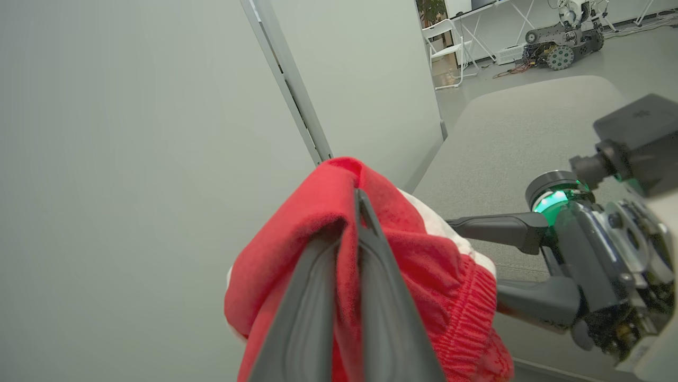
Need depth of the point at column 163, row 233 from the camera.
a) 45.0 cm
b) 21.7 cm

a

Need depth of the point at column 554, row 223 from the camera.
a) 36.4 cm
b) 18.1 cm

b

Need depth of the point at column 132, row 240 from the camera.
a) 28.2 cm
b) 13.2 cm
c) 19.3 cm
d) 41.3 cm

d

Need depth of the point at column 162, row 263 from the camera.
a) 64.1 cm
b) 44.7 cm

b

